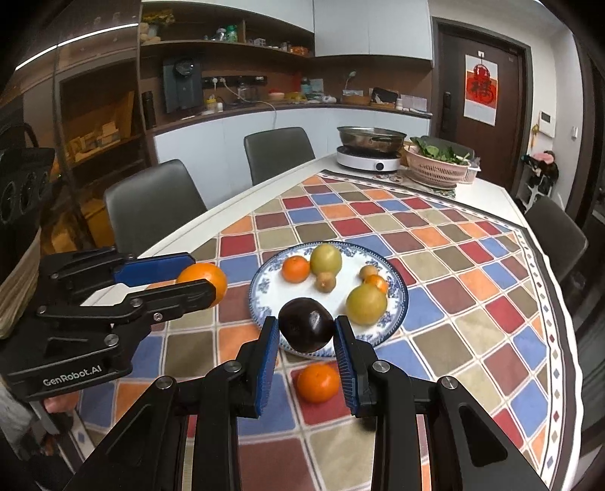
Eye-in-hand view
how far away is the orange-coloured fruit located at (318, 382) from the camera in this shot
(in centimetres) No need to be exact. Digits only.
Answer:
19
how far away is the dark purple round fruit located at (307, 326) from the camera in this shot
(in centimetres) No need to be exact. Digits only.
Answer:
11
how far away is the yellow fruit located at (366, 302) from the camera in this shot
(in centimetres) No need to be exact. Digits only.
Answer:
25
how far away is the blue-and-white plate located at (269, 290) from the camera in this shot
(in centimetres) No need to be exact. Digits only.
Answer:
32
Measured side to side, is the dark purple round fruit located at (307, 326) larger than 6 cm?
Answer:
no
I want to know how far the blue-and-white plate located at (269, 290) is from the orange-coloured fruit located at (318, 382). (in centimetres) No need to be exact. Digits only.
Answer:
16
